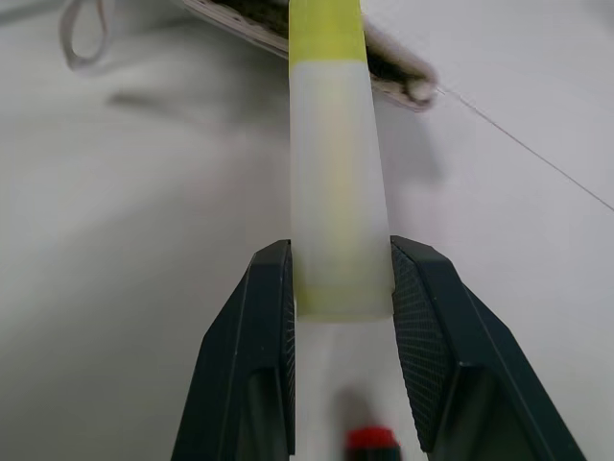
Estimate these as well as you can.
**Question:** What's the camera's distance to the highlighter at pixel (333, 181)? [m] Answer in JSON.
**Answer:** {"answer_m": 0.091}

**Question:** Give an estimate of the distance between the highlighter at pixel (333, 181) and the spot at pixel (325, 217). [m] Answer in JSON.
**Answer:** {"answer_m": 0.009}

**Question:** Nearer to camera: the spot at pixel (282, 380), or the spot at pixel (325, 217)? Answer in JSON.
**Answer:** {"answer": "spot at pixel (282, 380)"}

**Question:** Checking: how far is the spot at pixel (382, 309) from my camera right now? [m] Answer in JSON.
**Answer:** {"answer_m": 0.084}

